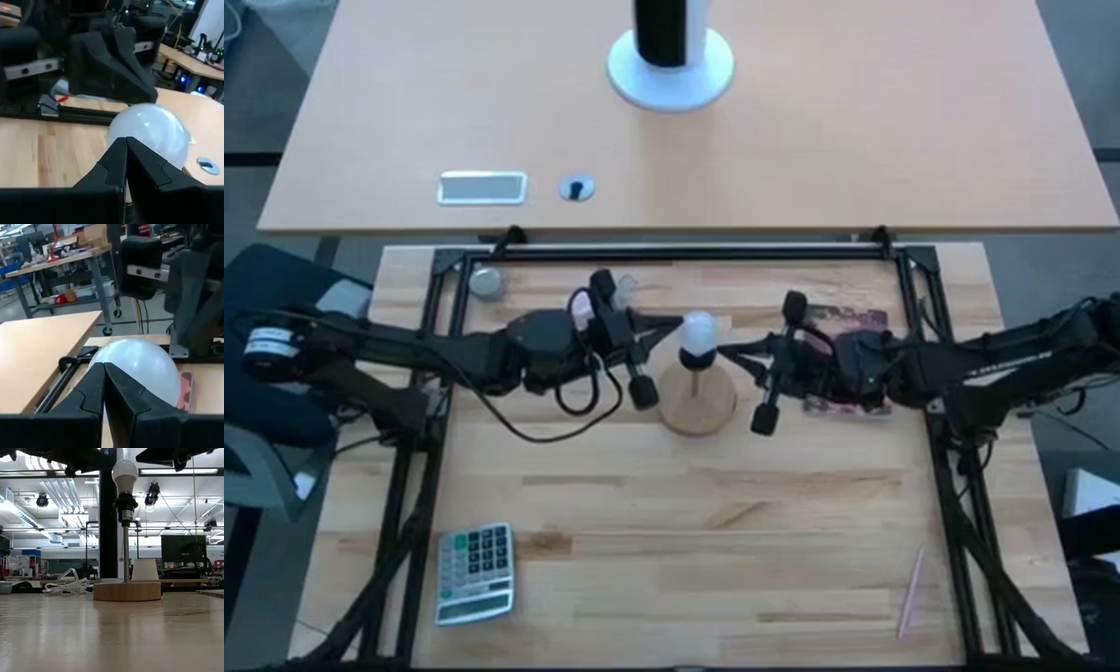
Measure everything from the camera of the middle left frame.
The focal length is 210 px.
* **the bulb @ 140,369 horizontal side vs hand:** Right.
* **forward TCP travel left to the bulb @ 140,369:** 2 cm.
